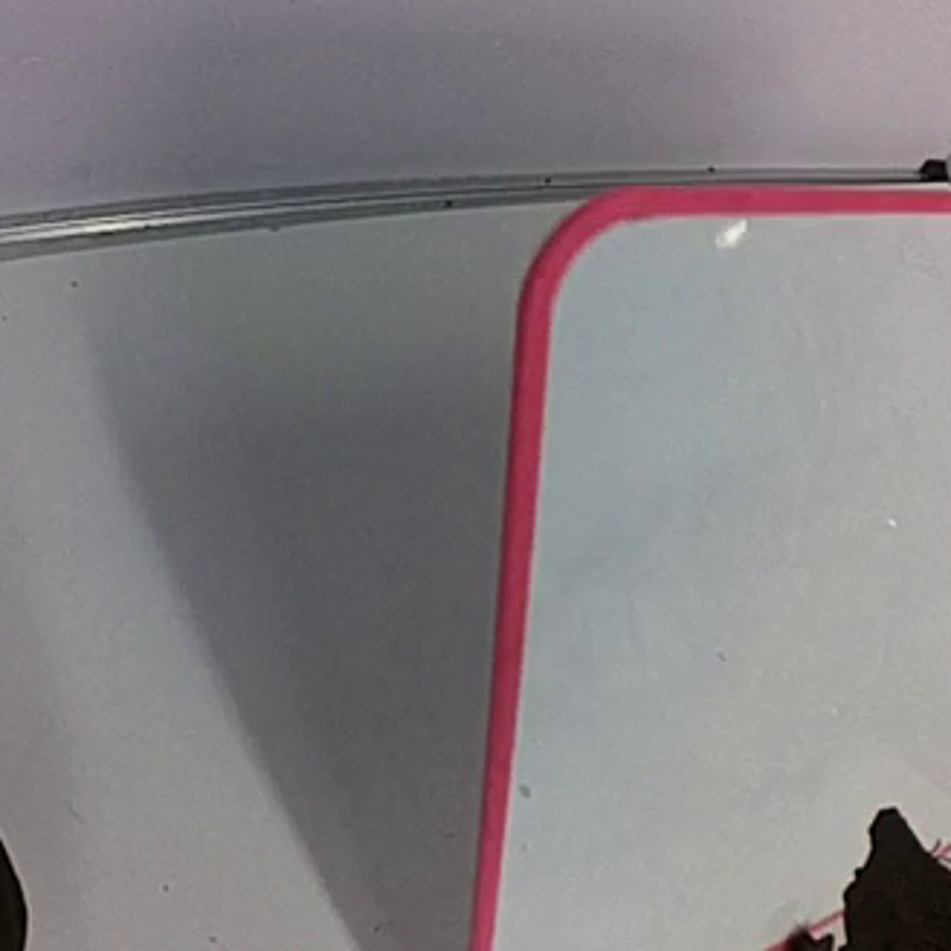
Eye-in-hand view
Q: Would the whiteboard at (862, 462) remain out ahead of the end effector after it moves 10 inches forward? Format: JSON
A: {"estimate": false}
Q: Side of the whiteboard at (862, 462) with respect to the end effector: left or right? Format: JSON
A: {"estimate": "right"}
